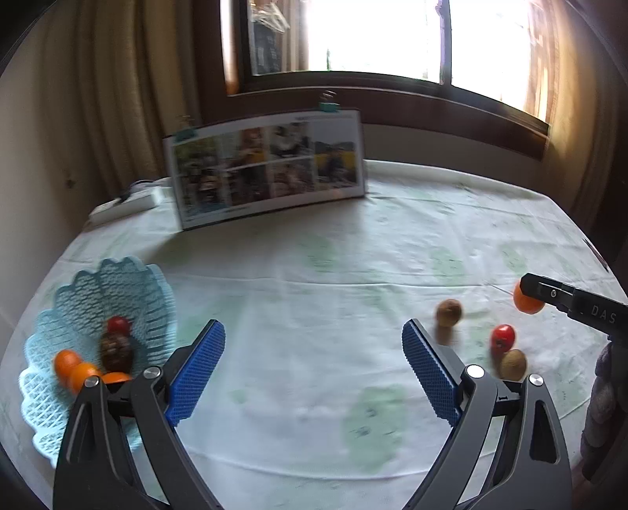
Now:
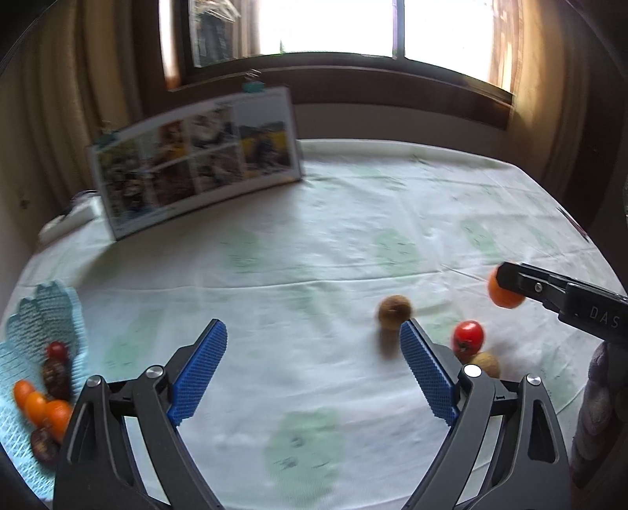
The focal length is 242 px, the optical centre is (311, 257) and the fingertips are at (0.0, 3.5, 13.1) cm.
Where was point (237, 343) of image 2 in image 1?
[318, 329]
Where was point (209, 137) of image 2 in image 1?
[287, 148]
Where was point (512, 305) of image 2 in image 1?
[534, 311]
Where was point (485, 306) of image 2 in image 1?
[516, 317]
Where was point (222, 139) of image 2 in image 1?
[299, 151]
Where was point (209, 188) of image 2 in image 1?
[282, 194]
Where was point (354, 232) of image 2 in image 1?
[413, 247]
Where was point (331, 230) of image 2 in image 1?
[394, 244]
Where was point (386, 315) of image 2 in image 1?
[443, 314]
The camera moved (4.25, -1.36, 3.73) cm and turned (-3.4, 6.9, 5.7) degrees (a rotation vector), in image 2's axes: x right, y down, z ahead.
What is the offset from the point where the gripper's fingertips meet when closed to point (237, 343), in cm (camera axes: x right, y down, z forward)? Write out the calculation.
Match in image 1: (318, 329)
Lens distortion: too large to triangulate
Depth by eye ≈ 16.3 cm
Right of the camera ≈ -5.4 cm
Down from the camera ≈ 6.2 cm
From the fingertips = (right, down, depth) - fingertips = (-5.4, 6.2, 16.3) - (0.0, 3.5, 13.1) = (-5.4, 2.7, 3.2) cm
Would closing now pinch that exact spot? no
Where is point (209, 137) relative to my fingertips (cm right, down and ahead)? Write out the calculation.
Match in image 1: (287, 148)
Lens distortion: too large to triangulate
Depth by eye ≈ 26.2 cm
Right of the camera ≈ -13.1 cm
Down from the camera ≈ -15.3 cm
From the fingertips = (right, down, depth) - fingertips = (-13.1, -15.3, 26.2) - (0.0, 3.5, 13.1) = (-13.1, -18.8, 13.1) cm
Would closing now pinch that exact spot? no
